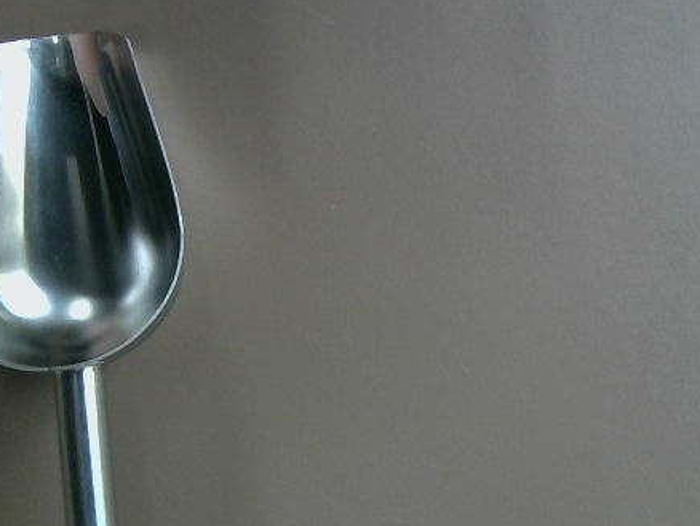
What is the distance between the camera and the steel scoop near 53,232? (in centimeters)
Around 31.9cm.
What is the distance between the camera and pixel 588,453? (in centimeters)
Around 33.8cm.
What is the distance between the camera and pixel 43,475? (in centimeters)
Around 34.0cm.
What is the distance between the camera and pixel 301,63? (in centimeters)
Around 33.6cm.
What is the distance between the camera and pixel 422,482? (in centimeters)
Around 33.9cm.
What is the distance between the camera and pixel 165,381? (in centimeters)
Around 33.9cm.
